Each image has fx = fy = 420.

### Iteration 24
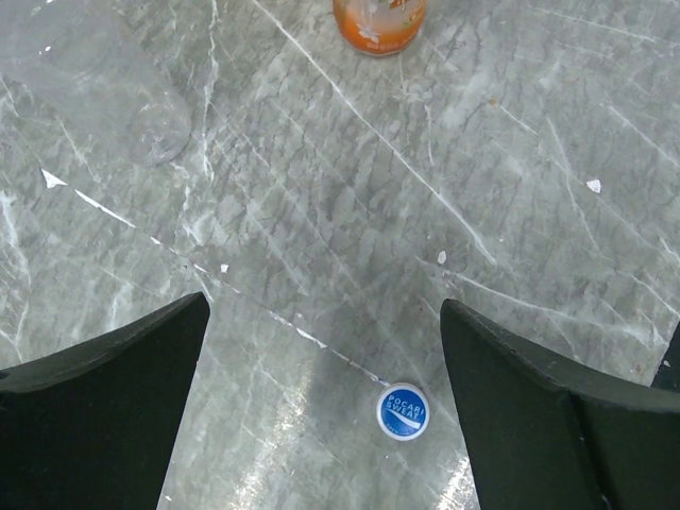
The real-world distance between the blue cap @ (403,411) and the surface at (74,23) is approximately 10 inches.

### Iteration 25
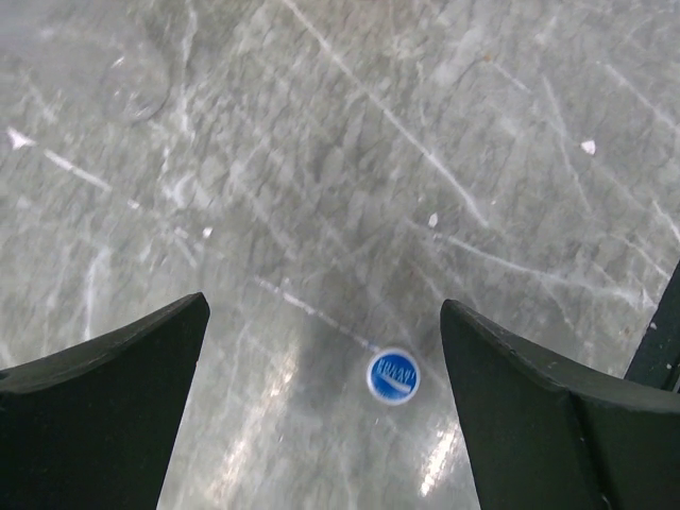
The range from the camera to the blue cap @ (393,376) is 9 inches.
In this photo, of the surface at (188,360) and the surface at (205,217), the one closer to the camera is the surface at (188,360).
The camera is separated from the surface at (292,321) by 10 inches.
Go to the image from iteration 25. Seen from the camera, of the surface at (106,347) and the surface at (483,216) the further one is the surface at (483,216).
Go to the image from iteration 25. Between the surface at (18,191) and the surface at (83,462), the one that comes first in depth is the surface at (83,462).
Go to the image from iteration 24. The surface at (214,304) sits 11 inches from the camera.
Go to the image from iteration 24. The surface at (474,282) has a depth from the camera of 10 inches.
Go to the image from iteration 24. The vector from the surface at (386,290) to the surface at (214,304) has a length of 4 inches.
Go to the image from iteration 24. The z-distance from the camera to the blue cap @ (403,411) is 9 inches.
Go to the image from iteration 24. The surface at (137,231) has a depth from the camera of 12 inches.
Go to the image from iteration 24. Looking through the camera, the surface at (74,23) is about 8 inches away.
